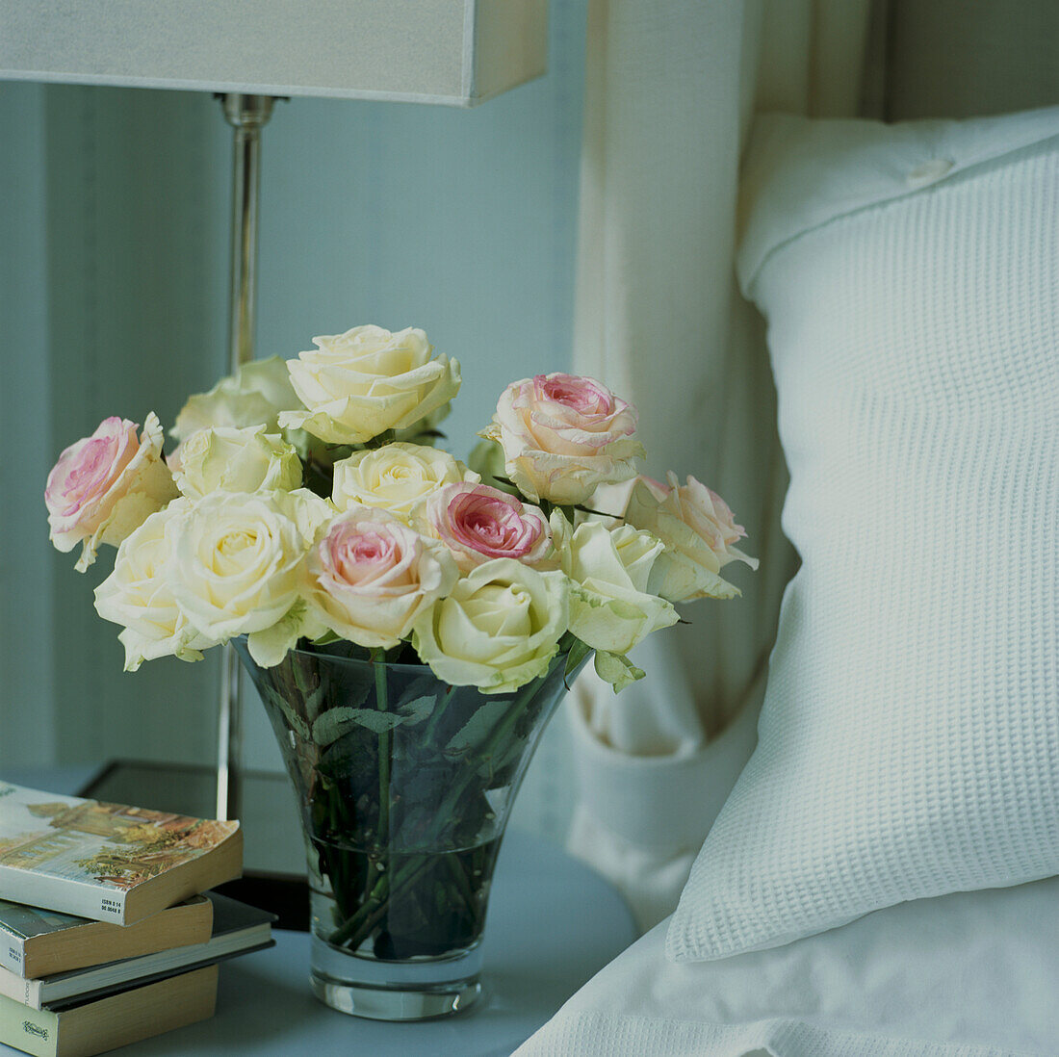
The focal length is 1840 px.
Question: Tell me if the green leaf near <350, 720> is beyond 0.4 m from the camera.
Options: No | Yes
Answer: Yes

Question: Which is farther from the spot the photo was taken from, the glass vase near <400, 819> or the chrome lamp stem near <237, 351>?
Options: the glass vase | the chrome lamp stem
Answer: the chrome lamp stem

